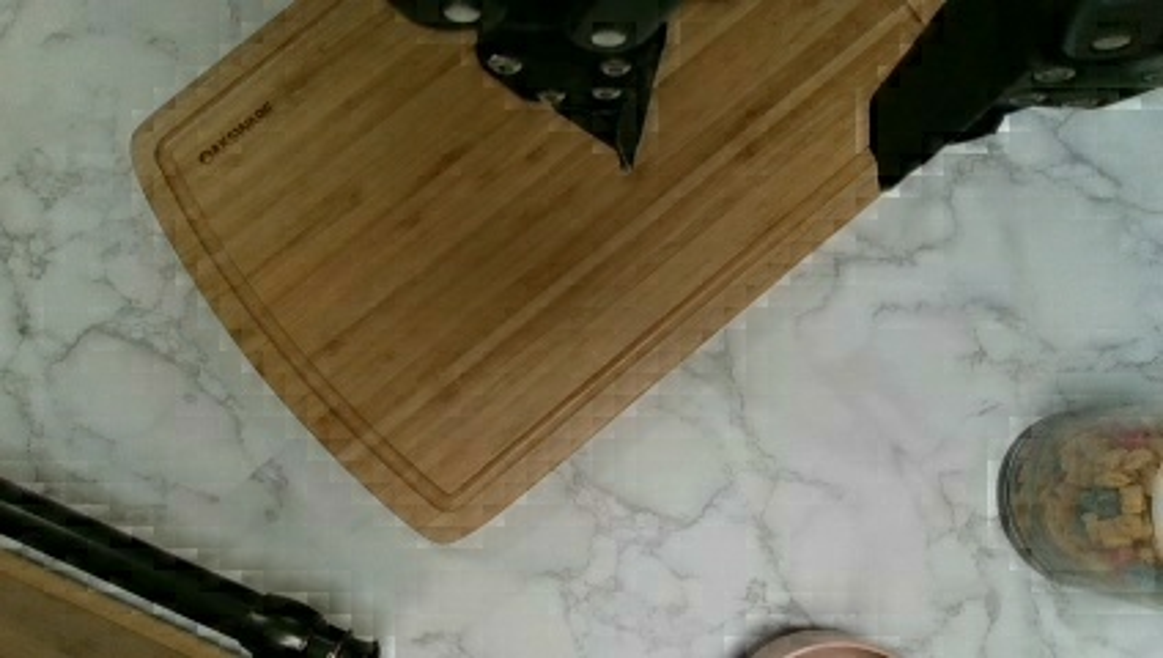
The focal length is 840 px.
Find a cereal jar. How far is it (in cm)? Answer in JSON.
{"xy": [1090, 500], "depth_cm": 39.1}
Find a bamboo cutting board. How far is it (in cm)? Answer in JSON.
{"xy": [481, 289], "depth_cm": 46.4}
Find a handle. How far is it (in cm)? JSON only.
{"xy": [165, 590], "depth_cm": 37.1}
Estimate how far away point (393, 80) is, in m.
0.483
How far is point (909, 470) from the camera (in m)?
0.468
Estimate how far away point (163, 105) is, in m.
0.491
